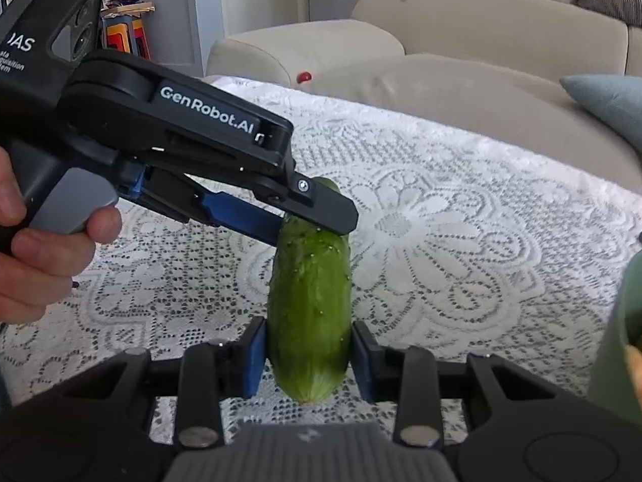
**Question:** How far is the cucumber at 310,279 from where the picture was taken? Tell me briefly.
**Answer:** From where the picture was taken, the cucumber at 310,279 is about 14 centimetres away.

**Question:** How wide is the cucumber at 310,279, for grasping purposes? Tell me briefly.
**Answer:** For the cucumber at 310,279, the width is 3 centimetres.

